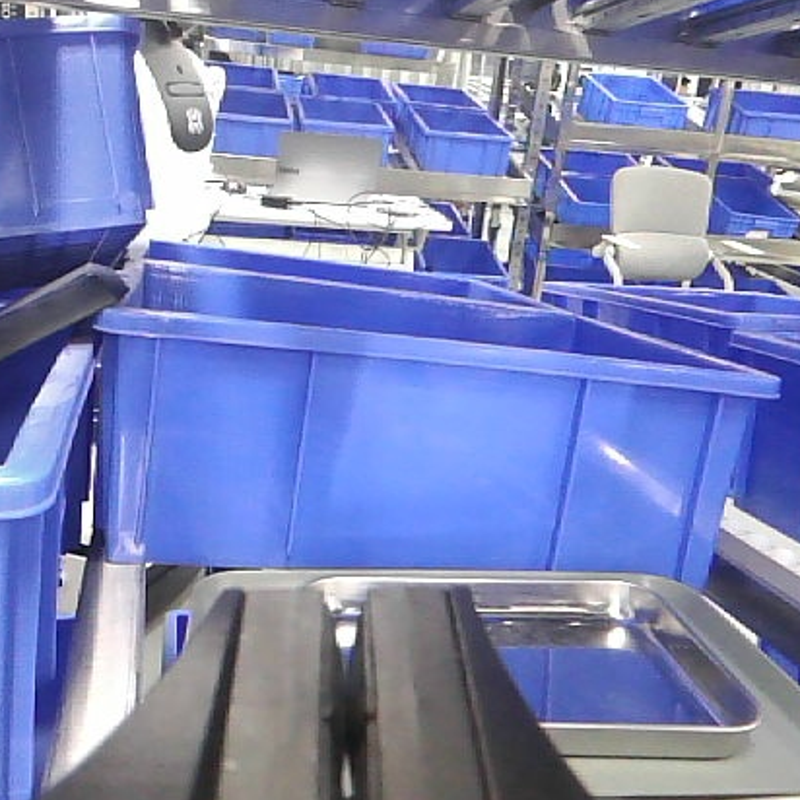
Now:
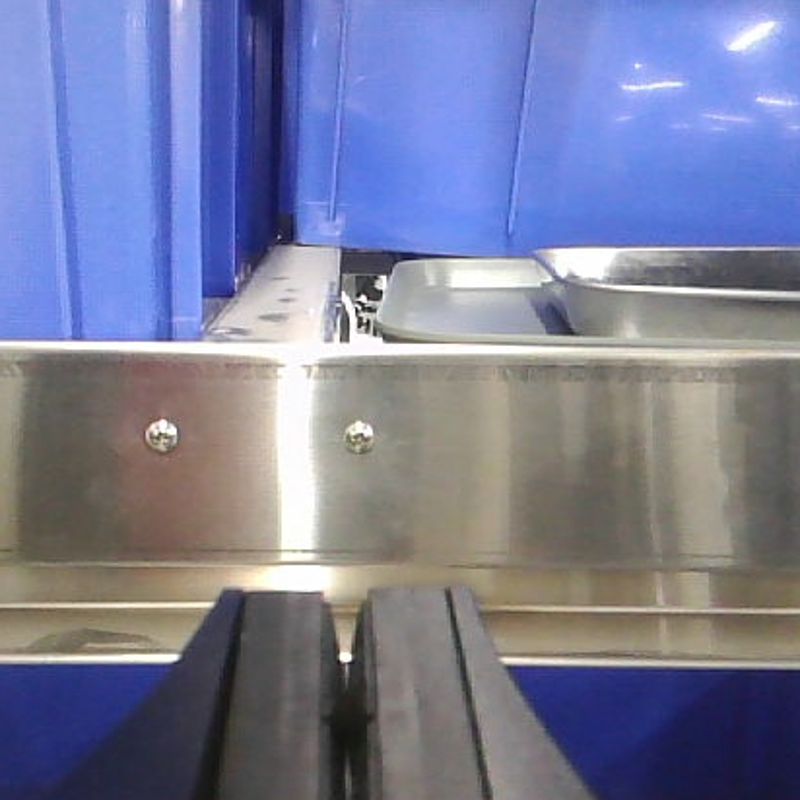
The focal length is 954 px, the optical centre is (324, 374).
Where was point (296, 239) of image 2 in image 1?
[106, 556]
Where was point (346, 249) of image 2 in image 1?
[151, 566]
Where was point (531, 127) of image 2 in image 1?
[305, 472]
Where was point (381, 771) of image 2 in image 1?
on the gripper
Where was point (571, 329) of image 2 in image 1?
hidden
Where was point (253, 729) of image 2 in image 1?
on the gripper
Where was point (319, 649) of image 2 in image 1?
on the gripper
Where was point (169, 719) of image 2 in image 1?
on the gripper
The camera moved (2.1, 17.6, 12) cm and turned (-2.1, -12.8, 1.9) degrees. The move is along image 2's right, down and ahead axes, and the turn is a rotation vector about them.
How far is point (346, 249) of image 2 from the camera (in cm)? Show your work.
Match in image 1: (151, 566)
Lens distortion: small
With the camera's turn undone = (151, 566) rotated by (2.1, 12.8, -1.9) degrees = (372, 529)
Shift in y = 529 - 249 = 280 px
Pixels from centre = 529 - 374 = 155 px
Depth = (focal length * move down - pixels from centre * move ahead) / shift = (954 * 17.6 - 155 * 12) / 280 = (16790.4 - 1860) / 280 = 14930.4 / 280 = 53.3 cm
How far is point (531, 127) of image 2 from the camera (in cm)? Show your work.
Match in image 1: (305, 472)
Lens distortion: small
With the camera's turn undone = (305, 472) rotated by (2.1, 12.8, -1.9) degrees = (523, 435)
Shift in y = 435 - 127 = 308 px
Pixels from centre = 435 - 374 = 61 px
Depth = (focal length * move down - pixels from centre * move ahead) / shift = (954 * 17.6 - 61 * 12) / 308 = (16790.4 - 732) / 308 = 16058.4 / 308 = 52.1 cm
